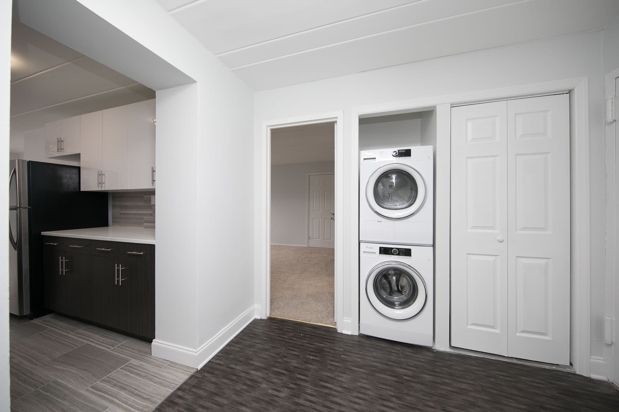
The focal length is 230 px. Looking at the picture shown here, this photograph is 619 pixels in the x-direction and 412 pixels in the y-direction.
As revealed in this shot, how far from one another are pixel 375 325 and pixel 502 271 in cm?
114

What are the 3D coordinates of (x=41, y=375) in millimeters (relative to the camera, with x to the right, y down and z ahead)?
(-1930, 1221, 1635)

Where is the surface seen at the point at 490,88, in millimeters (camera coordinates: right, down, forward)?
(1453, -944, 1813)

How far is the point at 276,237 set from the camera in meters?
6.95

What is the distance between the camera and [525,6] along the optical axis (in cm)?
142

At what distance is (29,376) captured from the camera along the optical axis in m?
1.63

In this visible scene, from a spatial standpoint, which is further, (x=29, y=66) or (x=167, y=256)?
(x=29, y=66)

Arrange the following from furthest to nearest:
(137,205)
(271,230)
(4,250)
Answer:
(271,230) → (137,205) → (4,250)

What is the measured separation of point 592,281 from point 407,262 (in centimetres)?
124

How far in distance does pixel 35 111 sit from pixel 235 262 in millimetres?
3859

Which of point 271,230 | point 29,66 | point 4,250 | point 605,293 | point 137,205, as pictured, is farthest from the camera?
point 271,230

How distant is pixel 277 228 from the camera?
6955 mm

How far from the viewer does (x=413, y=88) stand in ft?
6.57

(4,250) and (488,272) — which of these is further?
(488,272)

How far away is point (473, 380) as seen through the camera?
62.2 inches

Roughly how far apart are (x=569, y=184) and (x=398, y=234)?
1259 millimetres

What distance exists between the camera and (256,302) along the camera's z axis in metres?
2.48

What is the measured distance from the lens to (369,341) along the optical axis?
2.05m

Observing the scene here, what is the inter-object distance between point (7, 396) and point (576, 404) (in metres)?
2.86

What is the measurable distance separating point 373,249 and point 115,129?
119 inches

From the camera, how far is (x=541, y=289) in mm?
1733

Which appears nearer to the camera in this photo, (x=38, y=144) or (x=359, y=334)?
(x=359, y=334)

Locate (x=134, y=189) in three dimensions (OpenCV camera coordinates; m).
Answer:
(-1.90, -0.18, 2.47)
